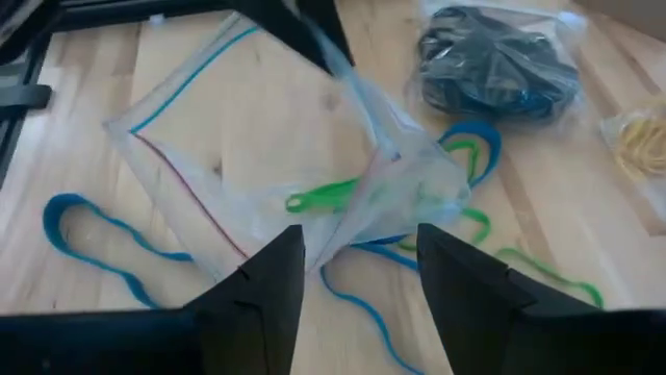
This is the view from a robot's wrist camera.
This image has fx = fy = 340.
Camera distance of the bag located at column 253, row 129?
It's roughly 29.7 cm from the lens.
Where does the bag located at column 253, row 129 sit laterally compared with the fingertips?
Something like 8.0 cm left.
